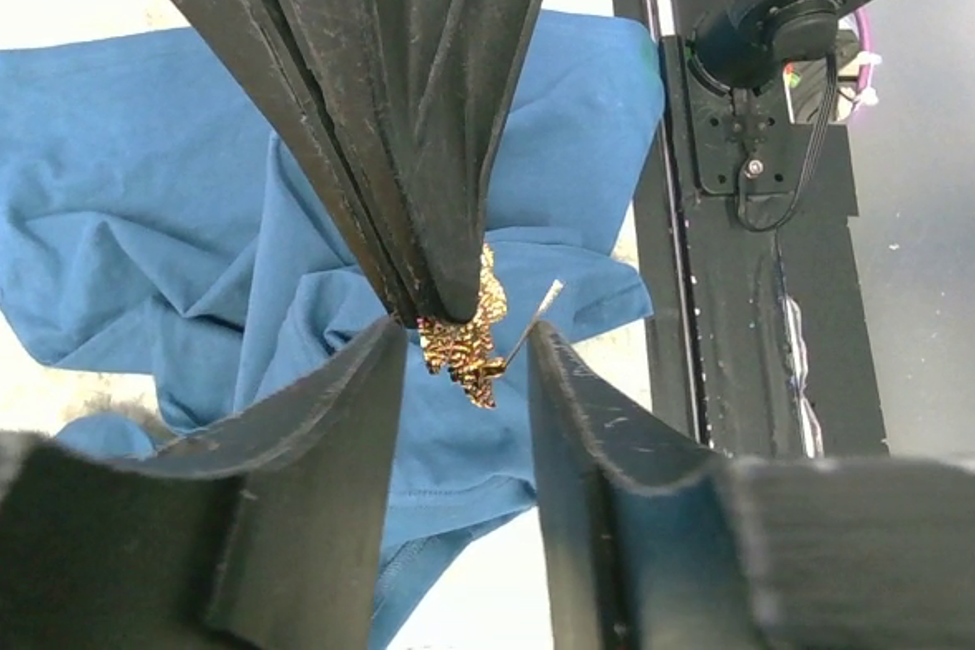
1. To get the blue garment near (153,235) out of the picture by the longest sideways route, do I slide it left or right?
Right
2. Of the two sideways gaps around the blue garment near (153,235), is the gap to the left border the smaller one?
Yes
